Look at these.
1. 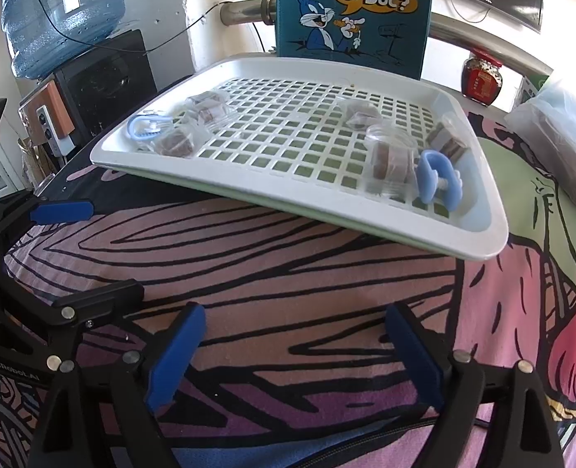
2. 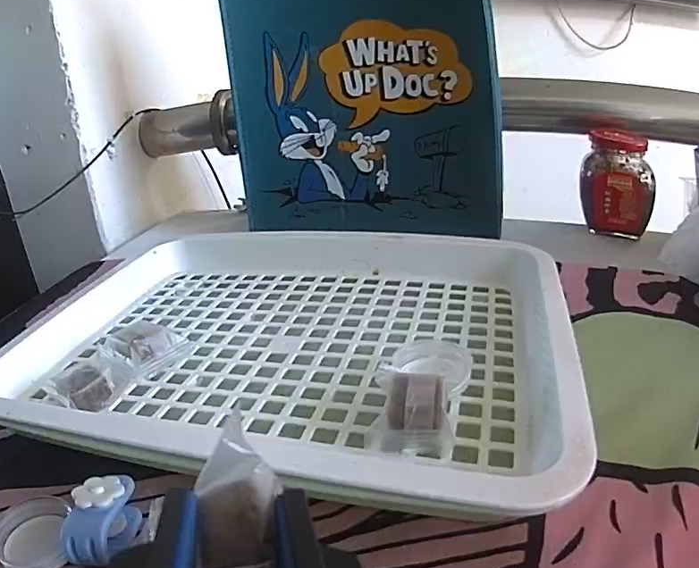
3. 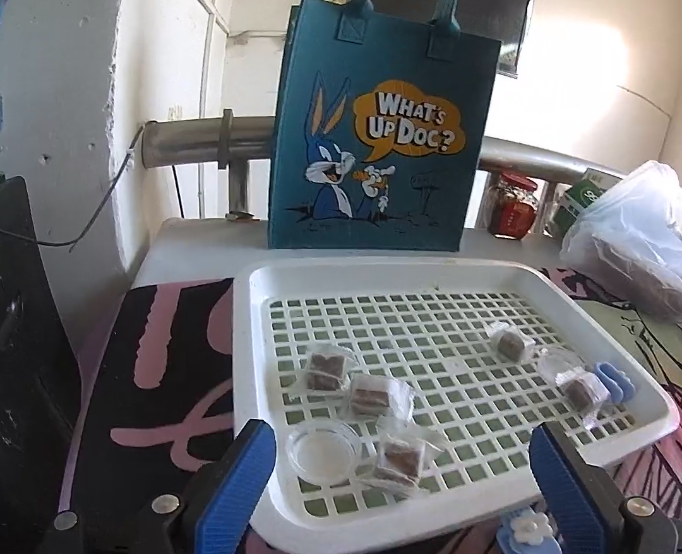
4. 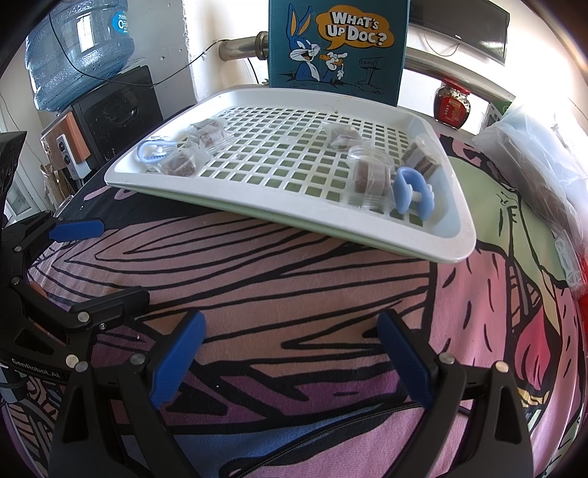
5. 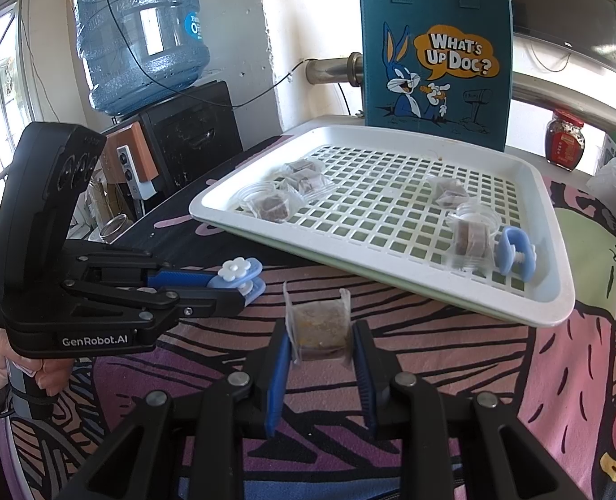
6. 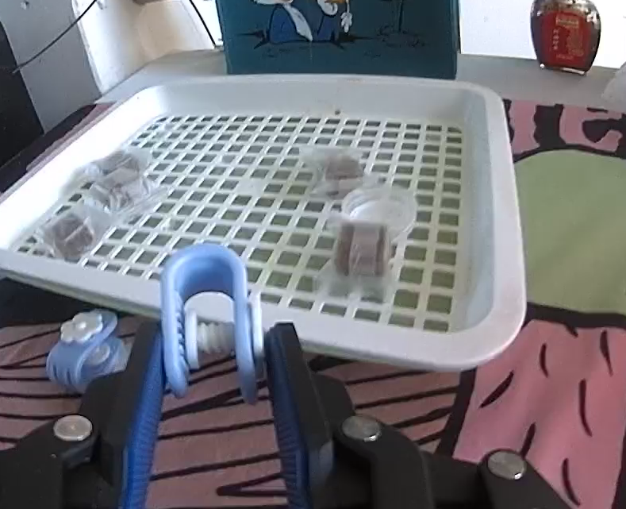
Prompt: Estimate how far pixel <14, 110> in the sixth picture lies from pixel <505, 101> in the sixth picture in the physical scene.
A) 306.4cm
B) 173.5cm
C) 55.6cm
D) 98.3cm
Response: C

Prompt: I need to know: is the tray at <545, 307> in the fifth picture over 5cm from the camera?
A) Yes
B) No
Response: A

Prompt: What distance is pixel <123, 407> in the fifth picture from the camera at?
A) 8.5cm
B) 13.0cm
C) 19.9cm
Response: B

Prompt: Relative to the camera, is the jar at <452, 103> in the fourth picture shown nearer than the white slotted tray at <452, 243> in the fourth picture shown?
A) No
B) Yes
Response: A

